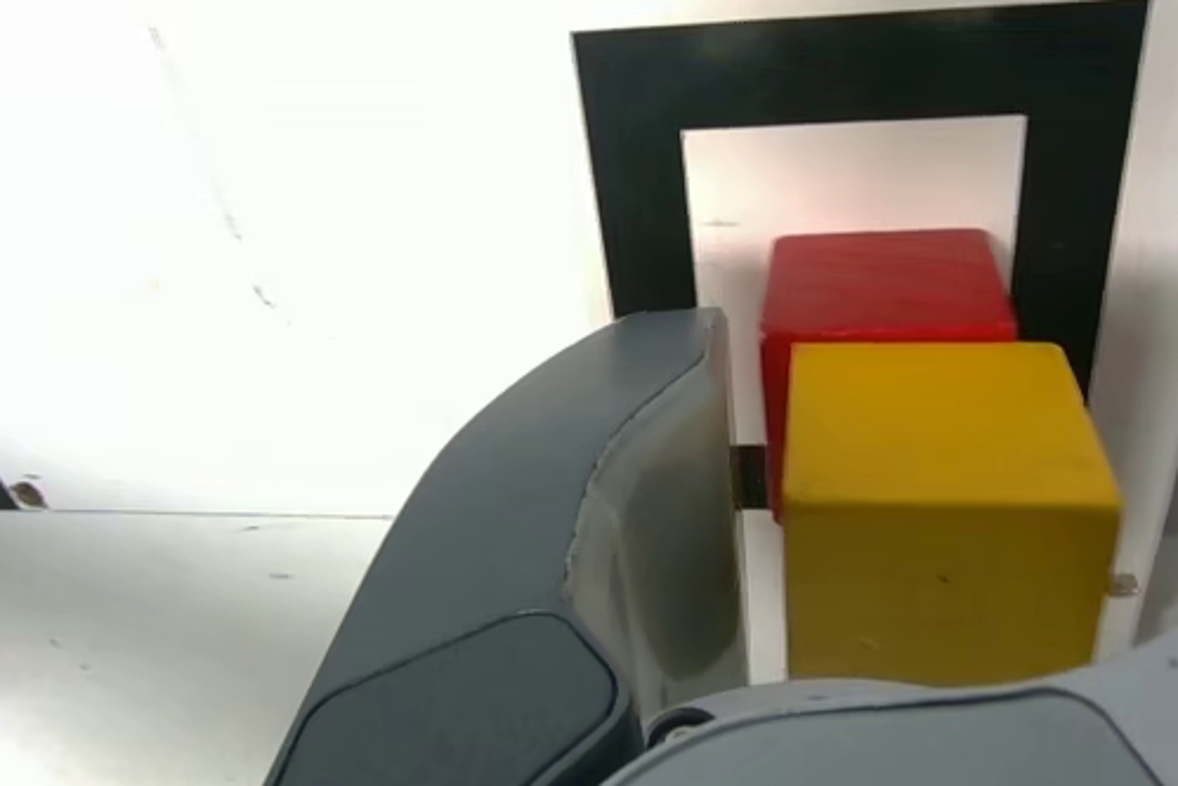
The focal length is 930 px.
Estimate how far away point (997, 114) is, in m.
0.162
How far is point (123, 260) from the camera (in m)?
0.197
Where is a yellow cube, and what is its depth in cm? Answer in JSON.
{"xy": [950, 487], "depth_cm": 11.2}
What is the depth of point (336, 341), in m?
0.202
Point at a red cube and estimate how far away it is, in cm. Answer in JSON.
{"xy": [867, 284], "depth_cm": 15.7}
